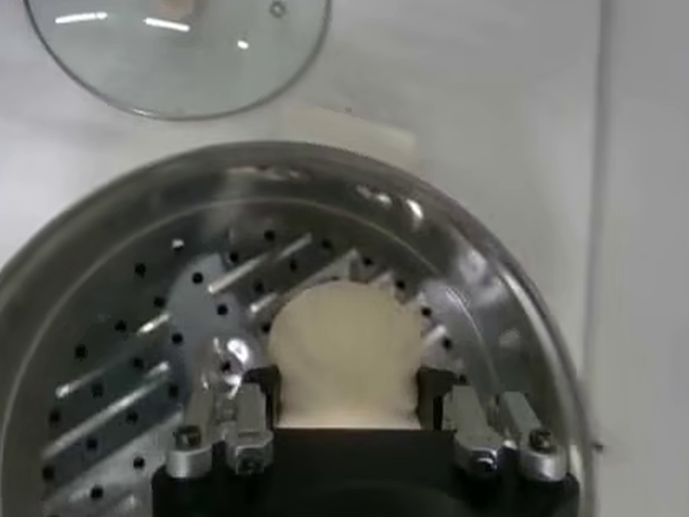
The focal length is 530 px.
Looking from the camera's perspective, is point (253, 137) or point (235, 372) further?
point (253, 137)

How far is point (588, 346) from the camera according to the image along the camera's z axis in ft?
1.661

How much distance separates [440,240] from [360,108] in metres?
0.256

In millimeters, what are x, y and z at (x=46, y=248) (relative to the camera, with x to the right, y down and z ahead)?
(-135, -4, 234)

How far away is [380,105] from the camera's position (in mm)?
513

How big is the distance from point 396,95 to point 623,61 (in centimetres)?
25.2

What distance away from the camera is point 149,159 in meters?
0.459

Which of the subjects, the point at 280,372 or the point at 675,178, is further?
the point at 675,178

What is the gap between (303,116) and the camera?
1.622 ft

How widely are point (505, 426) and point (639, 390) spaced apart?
0.405 m

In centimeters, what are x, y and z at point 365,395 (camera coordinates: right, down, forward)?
(0.8, 5.4, 21.2)

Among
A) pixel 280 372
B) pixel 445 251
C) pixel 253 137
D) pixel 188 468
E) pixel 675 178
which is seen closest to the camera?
pixel 188 468

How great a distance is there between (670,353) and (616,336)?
5.9 cm

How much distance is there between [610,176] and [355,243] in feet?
1.121

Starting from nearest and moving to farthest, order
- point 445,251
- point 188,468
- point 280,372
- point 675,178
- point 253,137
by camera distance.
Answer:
point 188,468, point 280,372, point 445,251, point 253,137, point 675,178

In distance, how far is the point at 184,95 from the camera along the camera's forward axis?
0.474 meters

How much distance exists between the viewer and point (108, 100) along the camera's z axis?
1.511 ft

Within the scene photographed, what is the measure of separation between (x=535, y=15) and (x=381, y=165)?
1.323 feet

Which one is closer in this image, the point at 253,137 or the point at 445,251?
the point at 445,251

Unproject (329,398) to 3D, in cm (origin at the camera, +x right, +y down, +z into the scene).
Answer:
(-0.6, 5.5, 21.1)

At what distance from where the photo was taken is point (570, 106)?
1.830 feet

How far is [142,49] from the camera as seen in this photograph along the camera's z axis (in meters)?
0.474

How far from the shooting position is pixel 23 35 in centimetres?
45.9
